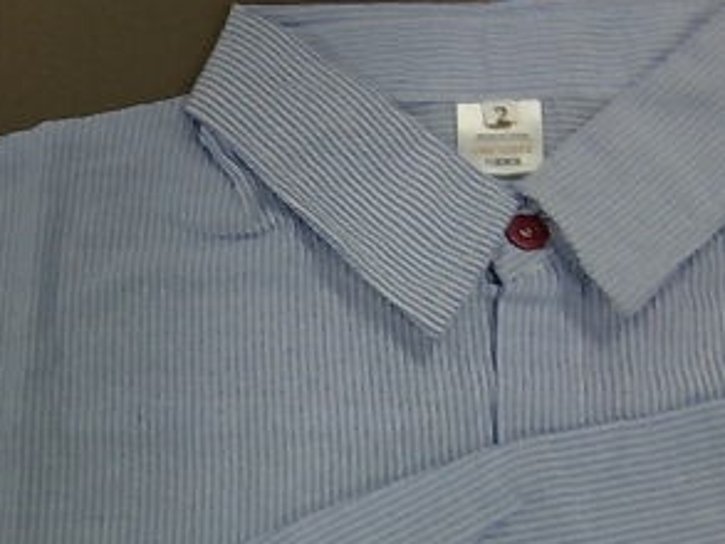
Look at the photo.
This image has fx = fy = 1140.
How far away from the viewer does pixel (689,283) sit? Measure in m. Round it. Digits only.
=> 0.35
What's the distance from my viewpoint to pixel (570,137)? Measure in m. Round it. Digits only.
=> 0.37
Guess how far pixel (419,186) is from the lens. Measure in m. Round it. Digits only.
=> 0.36
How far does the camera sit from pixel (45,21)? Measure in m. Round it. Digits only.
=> 0.37
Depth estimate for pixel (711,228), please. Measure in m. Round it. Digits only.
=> 0.36
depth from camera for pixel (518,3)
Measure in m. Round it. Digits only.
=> 0.39
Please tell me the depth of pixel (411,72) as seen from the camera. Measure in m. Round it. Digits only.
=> 0.37
